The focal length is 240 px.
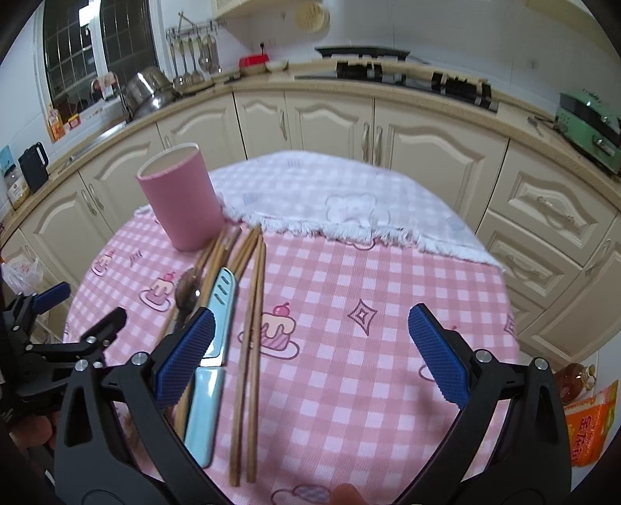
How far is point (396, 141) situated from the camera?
657mm

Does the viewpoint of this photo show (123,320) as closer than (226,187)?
Yes

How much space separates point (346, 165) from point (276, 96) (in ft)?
2.34

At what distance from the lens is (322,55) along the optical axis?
751 millimetres

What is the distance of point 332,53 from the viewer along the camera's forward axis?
71.8 centimetres

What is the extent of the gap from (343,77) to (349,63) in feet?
0.31

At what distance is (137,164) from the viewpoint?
0.85 meters

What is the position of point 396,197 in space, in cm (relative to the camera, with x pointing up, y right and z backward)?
(5.7, 11.4, -31.1)

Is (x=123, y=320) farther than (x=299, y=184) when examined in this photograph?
No

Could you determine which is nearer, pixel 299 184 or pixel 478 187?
pixel 299 184

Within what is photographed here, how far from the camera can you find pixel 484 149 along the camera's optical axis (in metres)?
0.47

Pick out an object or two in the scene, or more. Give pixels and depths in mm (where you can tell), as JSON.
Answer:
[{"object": "white fringed cloth", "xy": [342, 202], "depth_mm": 311}, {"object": "pink cup", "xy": [182, 202], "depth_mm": 231}, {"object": "spoon-like bowl", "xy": [186, 289], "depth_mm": 214}, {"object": "light blue knife", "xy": [215, 342]}, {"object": "chopsticks", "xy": [246, 338], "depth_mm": 187}]

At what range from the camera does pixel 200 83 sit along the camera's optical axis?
51.36 inches

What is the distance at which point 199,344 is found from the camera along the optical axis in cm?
8.9

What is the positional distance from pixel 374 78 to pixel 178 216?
76.3 centimetres

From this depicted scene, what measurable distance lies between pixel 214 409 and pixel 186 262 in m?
0.18

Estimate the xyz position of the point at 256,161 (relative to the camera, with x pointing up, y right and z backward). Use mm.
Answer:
(145, -106, -426)

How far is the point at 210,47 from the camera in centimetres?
119.2
